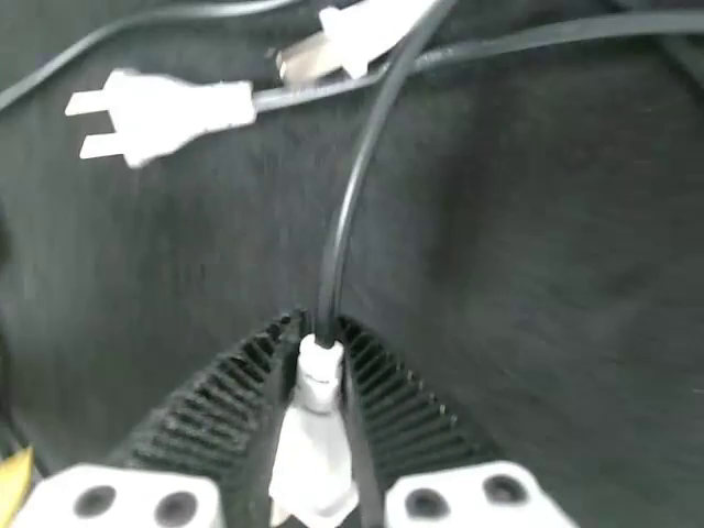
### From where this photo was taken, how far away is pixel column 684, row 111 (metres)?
0.137 meters.

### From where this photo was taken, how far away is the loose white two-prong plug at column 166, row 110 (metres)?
0.145 meters.

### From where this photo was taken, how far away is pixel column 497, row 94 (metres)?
0.141 meters.

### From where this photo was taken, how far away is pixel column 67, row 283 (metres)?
0.185 meters.

